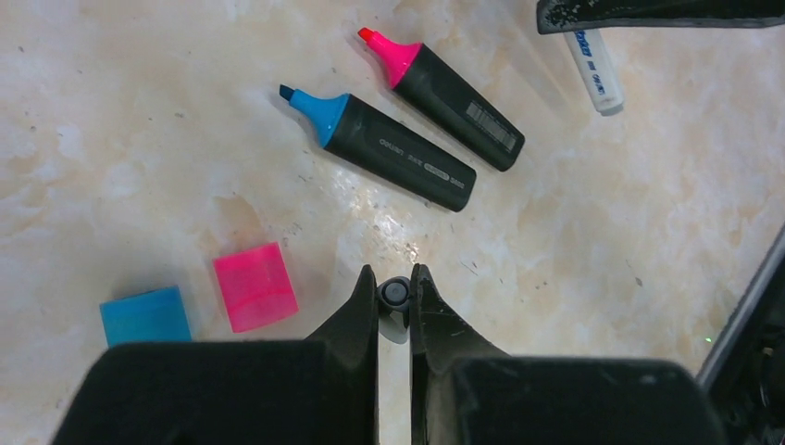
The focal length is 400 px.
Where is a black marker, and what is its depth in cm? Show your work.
Location: (361, 134)
Edges: (279, 94), (472, 187)
Size in the image = √((472 - 279)² + (187 - 94)²) = 214 px
Actual size ≈ 9.8 cm
Distance from the camera = focal length × actual size / size in the image = 400 × 9.8 / 214 = 18.3 cm
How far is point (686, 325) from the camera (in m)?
0.268
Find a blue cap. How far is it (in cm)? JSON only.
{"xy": [143, 317], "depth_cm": 14.3}
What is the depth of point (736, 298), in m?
0.289
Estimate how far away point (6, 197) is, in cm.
14.1
